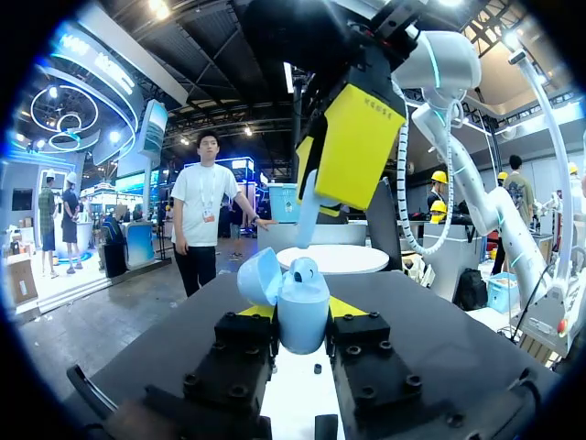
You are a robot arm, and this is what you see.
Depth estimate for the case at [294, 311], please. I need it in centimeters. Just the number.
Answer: 8.5
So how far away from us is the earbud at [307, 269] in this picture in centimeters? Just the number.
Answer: 9.9
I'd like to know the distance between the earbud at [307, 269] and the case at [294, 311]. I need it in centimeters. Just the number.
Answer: 2.3
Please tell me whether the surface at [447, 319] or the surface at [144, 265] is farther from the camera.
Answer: surface at [144, 265]
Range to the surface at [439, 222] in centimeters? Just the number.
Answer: 173.9
